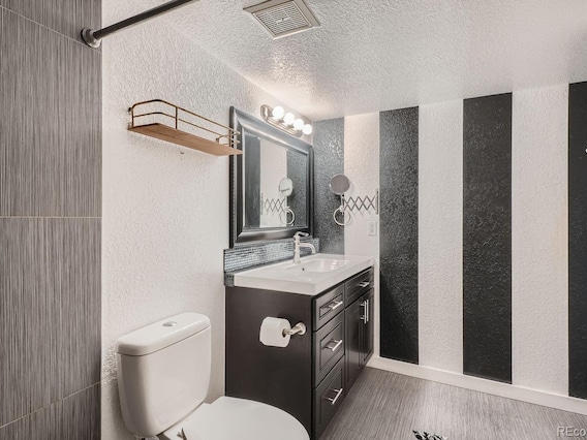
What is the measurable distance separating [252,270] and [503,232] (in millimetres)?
1842

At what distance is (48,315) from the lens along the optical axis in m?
1.13

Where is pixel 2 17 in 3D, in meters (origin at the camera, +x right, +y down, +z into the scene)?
(-0.87, -0.61, 1.01)

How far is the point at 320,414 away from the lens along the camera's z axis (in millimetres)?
1846

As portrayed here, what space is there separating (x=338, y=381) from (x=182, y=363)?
3.53 feet

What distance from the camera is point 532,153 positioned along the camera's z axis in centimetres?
237

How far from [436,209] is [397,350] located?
122cm

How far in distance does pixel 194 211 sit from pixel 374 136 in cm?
179

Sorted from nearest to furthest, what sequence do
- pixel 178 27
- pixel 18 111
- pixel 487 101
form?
1. pixel 18 111
2. pixel 178 27
3. pixel 487 101

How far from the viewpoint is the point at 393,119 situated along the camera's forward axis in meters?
2.84

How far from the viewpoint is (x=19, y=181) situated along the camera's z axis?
105cm

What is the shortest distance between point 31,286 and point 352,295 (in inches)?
71.7

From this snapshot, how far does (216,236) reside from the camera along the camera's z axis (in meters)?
1.97

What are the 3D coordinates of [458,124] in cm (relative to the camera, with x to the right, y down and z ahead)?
(127, -74, 260)

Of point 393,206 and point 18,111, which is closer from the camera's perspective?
point 18,111

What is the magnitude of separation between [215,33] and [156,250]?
1126 millimetres

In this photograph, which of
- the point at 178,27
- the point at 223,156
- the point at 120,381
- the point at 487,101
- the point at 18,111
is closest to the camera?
the point at 18,111

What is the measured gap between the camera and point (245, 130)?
2.22m

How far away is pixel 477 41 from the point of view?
5.82ft

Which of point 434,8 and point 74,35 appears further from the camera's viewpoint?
point 434,8

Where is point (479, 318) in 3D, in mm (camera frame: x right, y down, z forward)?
(1399, 744, 2541)

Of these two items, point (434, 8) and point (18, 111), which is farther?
point (434, 8)

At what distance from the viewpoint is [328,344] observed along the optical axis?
1.94 m
